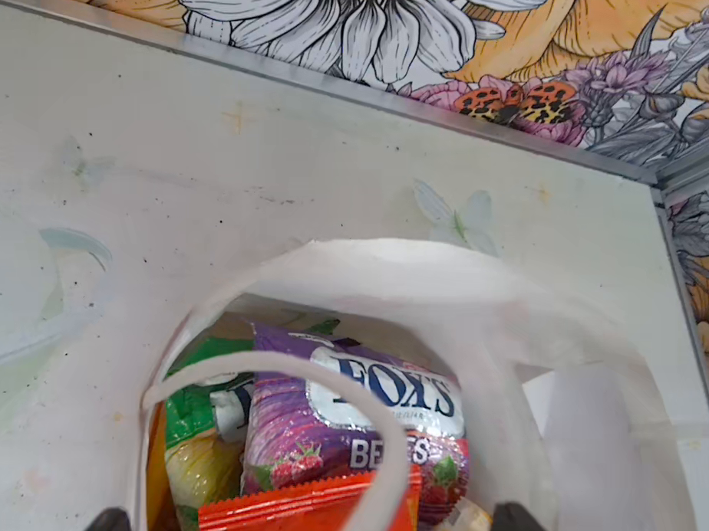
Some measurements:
Q1. Camera-to-spot at (383, 132) range? Give it in cm. Digits only.
A1. 55.8

Q2. Please tell me the depth of the spot at (674, 242) as seen from the camera. Give it in cm. Digits only.
A2. 76.3

Q3. How far is the spot at (215, 498) from me, looking through this camera? Give it in cm. Digits only.
A3. 21.9

Q4. Tell me the depth offset from the spot at (311, 406) to the spot at (258, 179). Give it in cm. Digits only.
A4. 25.6

